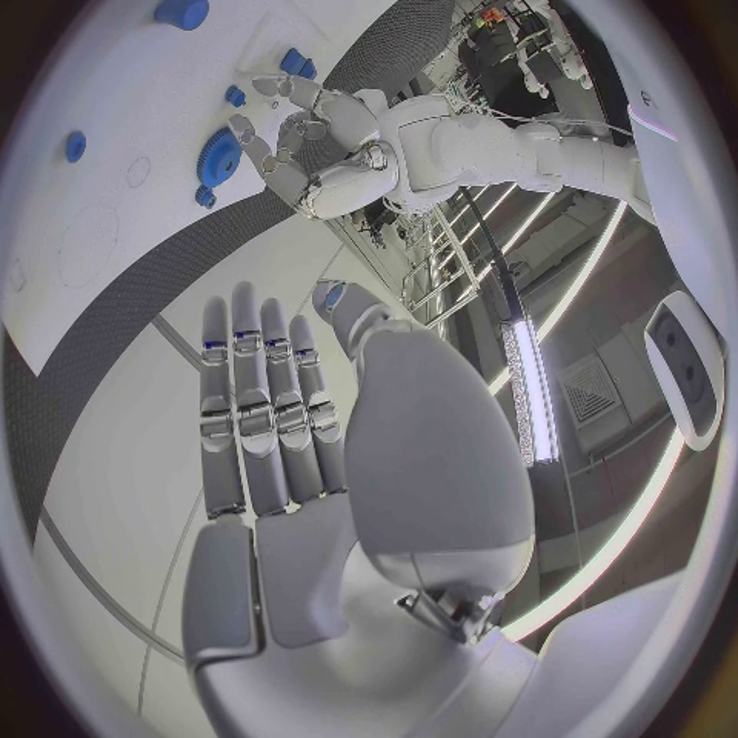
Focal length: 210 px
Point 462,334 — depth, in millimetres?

2217 mm

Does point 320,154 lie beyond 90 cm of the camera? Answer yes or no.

no

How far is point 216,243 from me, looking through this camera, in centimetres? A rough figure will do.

29 cm

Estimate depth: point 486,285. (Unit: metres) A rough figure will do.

2.14 m

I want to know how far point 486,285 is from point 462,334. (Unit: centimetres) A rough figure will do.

59 cm

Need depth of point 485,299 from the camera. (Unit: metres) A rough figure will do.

2.12 m

